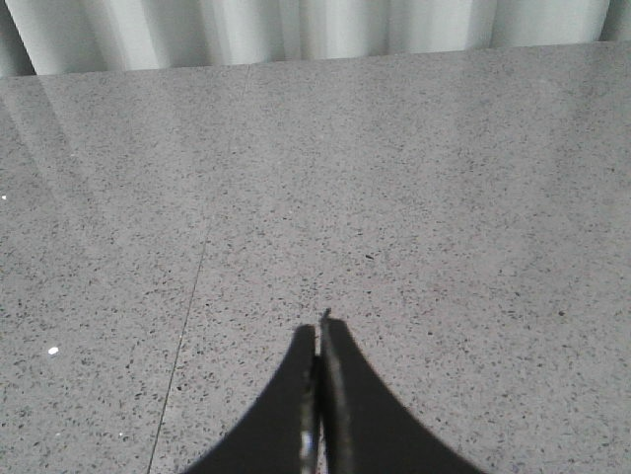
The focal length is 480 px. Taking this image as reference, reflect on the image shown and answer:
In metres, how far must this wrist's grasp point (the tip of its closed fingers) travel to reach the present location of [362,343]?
0.184

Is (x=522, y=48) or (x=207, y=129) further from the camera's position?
(x=522, y=48)

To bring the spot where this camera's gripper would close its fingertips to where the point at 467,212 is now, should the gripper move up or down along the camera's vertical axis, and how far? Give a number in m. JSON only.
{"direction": "up", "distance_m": 0.042}

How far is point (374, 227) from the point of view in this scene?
37.3 cm

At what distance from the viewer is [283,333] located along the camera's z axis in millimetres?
303

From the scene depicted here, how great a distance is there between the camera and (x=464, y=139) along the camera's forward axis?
0.458m

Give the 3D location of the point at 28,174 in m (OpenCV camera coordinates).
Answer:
(-0.266, -0.048, 0.458)

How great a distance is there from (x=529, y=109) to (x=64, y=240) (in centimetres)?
44.7

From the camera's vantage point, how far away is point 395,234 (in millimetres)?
366

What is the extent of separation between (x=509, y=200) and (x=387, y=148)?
121 mm

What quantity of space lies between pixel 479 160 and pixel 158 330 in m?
0.301

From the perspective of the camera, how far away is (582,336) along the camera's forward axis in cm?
28.9

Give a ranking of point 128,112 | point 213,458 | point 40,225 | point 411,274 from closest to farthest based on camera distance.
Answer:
1. point 213,458
2. point 411,274
3. point 40,225
4. point 128,112

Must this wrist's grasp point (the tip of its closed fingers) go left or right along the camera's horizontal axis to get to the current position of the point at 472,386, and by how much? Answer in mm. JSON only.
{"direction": "right", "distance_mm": 85}

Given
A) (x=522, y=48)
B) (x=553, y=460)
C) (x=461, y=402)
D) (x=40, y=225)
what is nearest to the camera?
(x=553, y=460)

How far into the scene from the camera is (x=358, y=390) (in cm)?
8.2

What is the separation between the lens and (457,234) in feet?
1.187

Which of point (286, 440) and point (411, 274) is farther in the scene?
point (411, 274)

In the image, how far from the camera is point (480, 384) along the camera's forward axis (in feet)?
0.886

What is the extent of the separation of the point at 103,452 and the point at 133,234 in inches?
6.82

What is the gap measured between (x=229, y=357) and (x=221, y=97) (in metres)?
0.351

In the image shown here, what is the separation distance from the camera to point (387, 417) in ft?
0.244

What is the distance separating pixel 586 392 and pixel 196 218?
0.290m

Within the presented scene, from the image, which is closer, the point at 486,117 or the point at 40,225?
the point at 40,225

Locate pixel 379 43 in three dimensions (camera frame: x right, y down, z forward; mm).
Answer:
(85, -232, 624)

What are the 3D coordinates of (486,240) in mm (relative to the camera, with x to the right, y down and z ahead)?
(127, 11, 355)

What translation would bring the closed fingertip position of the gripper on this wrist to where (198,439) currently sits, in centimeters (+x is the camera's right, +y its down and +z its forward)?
(-6.2, 8.0, 14.0)
